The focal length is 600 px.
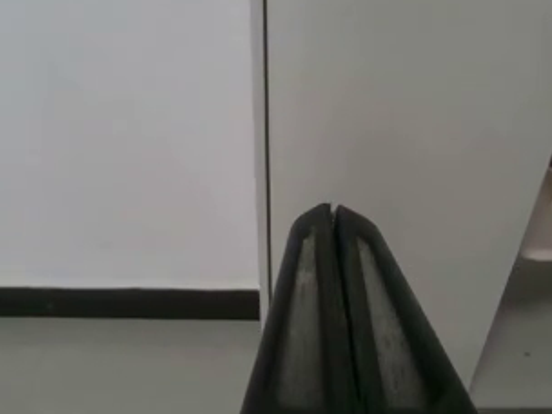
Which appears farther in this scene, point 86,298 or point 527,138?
point 86,298

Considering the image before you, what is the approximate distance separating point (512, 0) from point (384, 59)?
8.7 centimetres

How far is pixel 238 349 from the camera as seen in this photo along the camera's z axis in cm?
90.5

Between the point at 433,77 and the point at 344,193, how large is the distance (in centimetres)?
11.4

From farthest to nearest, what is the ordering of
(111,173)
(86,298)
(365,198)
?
1. (86,298)
2. (111,173)
3. (365,198)

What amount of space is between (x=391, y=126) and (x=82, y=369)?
0.65 m

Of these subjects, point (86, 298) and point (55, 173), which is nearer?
point (55, 173)

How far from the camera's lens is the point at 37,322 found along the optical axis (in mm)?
951

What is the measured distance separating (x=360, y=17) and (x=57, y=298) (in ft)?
2.33

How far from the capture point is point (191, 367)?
0.88m

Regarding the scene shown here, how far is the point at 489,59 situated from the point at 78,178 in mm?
560

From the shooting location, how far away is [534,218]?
0.63m

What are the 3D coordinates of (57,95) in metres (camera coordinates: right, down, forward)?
(-0.258, -0.130, 0.723)

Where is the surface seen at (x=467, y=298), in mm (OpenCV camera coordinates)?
(181, 87, 562)

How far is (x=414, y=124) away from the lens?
0.44 metres

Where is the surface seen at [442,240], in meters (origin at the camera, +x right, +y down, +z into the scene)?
(0.143, 0.030, 0.516)

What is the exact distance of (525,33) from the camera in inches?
15.87

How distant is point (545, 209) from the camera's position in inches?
25.32

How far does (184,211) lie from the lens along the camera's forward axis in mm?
825

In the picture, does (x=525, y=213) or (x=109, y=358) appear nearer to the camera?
(x=525, y=213)

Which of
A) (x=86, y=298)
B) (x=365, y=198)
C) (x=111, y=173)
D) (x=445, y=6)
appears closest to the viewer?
(x=445, y=6)

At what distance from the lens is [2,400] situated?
2.758ft
